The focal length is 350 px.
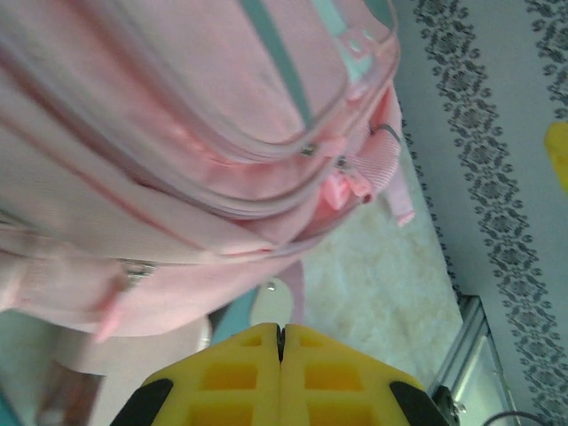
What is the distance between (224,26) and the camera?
151 mm

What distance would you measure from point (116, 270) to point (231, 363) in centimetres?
9.5

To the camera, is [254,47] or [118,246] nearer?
[118,246]

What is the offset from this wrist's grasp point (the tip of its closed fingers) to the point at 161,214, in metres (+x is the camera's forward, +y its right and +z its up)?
(0.038, -0.045, 0.035)

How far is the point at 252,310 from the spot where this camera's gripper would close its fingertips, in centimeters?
15.8

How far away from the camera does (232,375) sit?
7.3 centimetres

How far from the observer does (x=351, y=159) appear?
0.251 m

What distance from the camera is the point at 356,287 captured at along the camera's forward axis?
1.296 feet

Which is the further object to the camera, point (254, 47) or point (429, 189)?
point (429, 189)

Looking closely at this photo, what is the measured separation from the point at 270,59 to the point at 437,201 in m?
0.537

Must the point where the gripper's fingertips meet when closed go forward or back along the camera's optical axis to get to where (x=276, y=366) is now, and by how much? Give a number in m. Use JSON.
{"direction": "back", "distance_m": 0.025}

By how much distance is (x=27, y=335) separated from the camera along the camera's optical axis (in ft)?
0.626

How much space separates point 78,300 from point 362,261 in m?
0.322

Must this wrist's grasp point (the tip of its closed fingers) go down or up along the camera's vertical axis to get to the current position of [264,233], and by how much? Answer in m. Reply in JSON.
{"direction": "up", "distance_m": 0.026}

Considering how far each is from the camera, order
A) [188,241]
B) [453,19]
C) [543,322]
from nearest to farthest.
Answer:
[188,241] → [453,19] → [543,322]

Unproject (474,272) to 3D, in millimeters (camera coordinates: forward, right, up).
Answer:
(623, 353, -102)

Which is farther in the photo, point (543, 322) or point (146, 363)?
point (543, 322)

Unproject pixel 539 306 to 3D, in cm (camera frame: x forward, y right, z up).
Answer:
(57.4, 43.4, -15.1)

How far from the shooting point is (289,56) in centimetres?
18.9

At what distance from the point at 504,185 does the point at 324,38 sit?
457 millimetres

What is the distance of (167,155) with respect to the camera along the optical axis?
136 mm

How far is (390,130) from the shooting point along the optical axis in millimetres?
329

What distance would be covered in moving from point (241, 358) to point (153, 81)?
10.8cm

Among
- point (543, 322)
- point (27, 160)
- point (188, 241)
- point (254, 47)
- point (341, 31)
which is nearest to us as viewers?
point (27, 160)

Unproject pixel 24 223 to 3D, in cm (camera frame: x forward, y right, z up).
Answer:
(12.1, -8.9, -0.3)

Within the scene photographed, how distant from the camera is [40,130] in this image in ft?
0.373

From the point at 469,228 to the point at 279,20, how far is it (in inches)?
21.40
